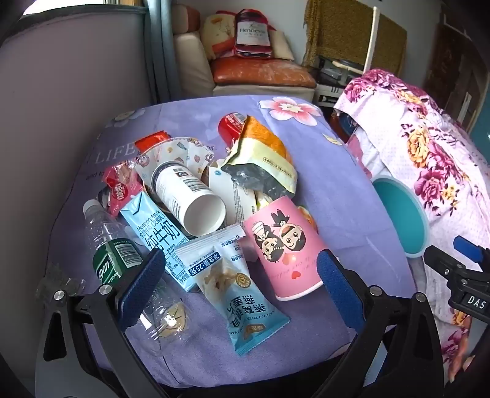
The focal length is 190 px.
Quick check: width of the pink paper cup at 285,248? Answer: 5.8cm
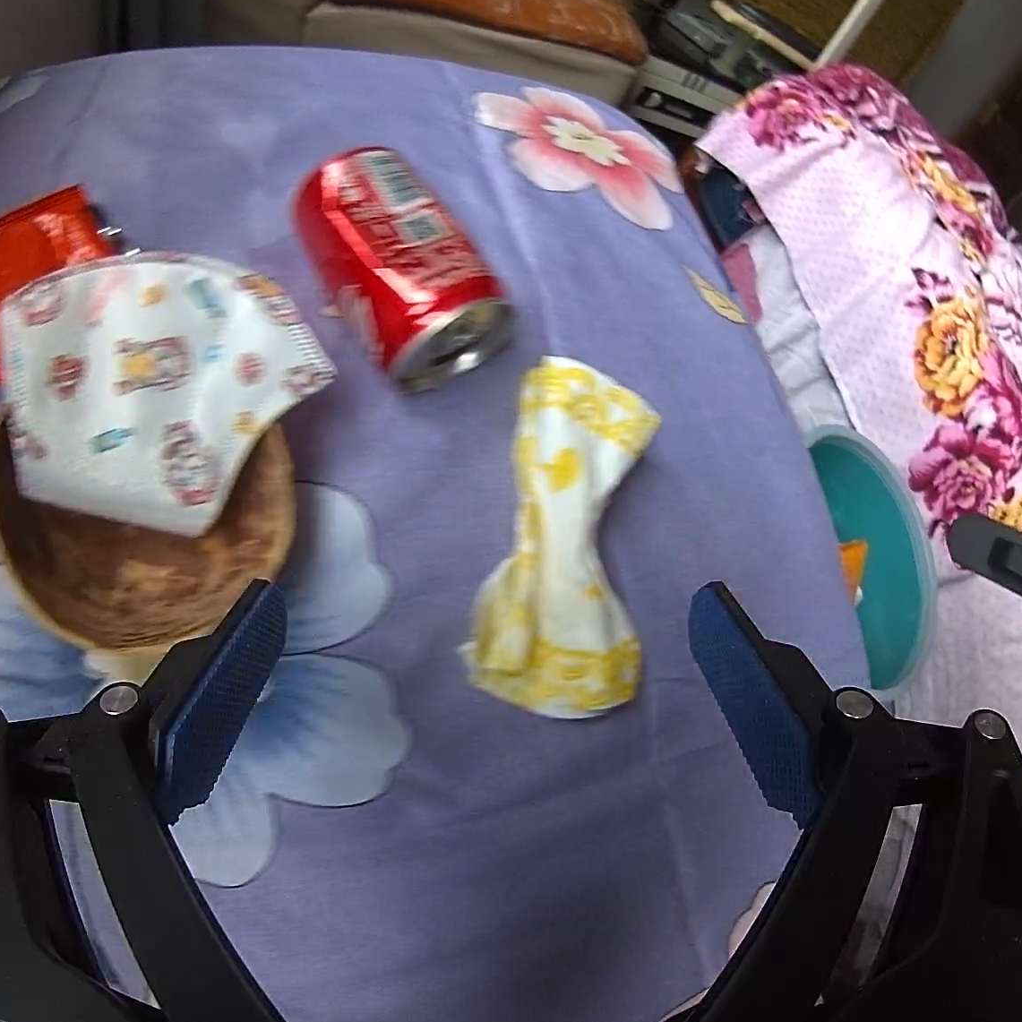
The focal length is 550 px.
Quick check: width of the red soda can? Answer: 5.6cm
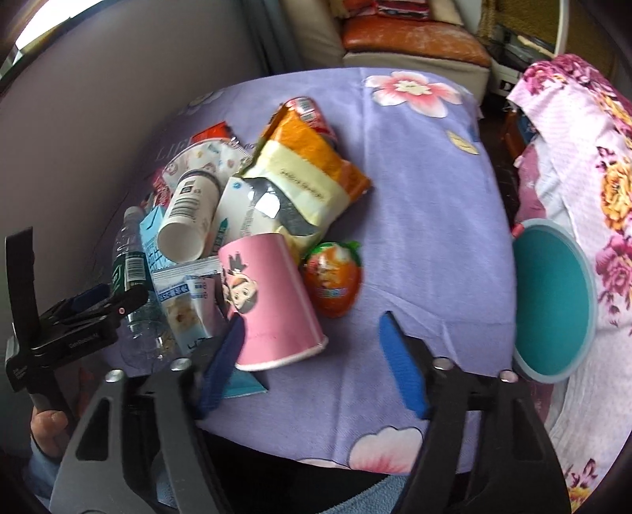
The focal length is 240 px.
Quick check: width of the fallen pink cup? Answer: 5.3cm
